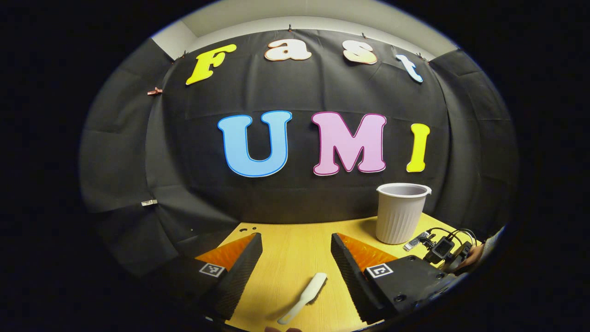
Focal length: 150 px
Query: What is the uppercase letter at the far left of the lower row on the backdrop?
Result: The letter U
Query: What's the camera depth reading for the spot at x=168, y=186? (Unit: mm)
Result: 537 millimeters
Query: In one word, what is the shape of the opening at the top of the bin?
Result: Round
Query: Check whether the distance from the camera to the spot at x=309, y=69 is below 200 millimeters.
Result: No
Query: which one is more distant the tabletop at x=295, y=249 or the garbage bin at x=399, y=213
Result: The tabletop
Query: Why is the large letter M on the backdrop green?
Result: It is not green; it is pink.
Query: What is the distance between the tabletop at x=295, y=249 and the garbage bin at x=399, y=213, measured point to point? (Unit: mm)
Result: 416 millimeters
